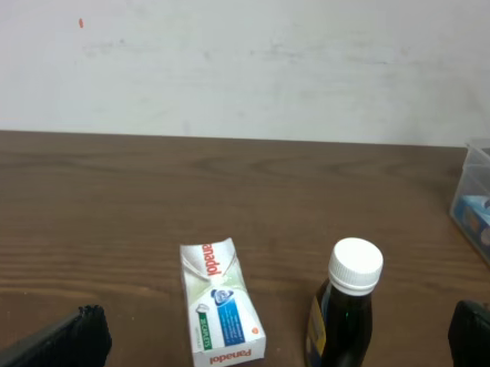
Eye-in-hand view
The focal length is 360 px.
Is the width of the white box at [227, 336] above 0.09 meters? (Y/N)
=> N
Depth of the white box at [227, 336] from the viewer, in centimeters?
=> 24.8 centimeters
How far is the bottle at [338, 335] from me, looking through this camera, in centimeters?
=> 22.0 centimeters
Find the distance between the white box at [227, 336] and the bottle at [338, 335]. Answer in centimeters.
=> 7.7 centimeters
